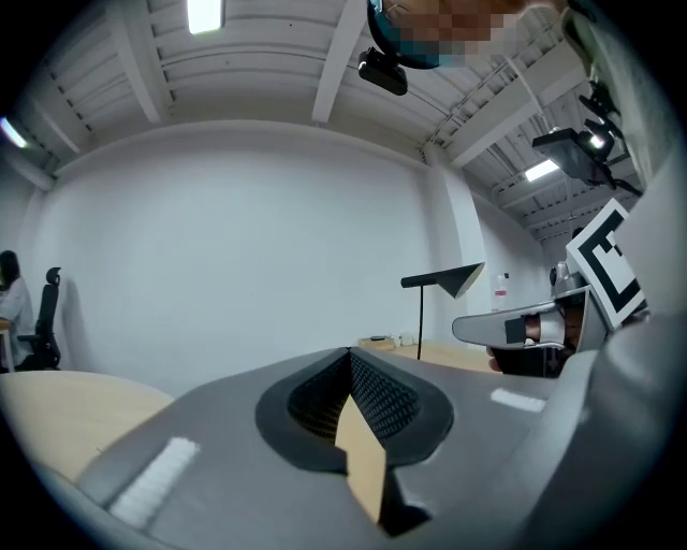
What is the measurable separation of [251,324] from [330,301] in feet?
1.718

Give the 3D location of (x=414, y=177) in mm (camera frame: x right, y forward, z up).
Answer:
(781, 1545, 1049)

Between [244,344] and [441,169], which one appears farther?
[441,169]

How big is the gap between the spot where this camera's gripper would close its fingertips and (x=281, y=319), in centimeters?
96.8

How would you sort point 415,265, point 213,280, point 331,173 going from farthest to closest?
point 415,265 > point 331,173 > point 213,280

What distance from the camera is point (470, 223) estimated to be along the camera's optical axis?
1.437 meters

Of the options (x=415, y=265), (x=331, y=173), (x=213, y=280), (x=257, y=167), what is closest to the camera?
(x=213, y=280)

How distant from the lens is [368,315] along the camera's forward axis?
115.0 cm

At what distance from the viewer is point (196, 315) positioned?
0.792 metres

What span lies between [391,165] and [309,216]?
42.06 inches

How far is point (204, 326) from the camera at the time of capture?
0.799 metres

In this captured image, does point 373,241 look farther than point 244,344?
Yes

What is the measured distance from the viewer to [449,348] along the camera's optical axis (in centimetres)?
94.2

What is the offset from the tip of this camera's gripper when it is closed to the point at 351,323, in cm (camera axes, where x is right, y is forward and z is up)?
(4.8, 99.0, -29.9)

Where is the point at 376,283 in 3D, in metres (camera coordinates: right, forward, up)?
(0.246, 1.205, -0.073)

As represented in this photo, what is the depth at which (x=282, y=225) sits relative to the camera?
1.039 m

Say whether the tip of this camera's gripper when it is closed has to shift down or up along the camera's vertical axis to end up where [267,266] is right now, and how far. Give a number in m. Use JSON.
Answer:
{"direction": "up", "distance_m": 0.094}

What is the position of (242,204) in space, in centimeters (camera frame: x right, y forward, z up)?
(-69.9, 96.4, 47.5)

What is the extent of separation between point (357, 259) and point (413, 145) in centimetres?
168.8

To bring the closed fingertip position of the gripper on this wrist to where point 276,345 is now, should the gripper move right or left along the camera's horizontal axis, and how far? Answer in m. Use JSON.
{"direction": "left", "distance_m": 0.429}

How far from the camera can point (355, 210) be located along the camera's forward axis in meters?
1.234

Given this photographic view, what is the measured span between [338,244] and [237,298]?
759 millimetres

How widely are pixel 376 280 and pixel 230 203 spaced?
3.915 ft

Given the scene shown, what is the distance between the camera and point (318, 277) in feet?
3.515

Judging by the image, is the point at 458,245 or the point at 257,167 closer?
the point at 257,167

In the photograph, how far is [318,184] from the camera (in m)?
1.163

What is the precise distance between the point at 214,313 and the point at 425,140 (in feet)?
9.066
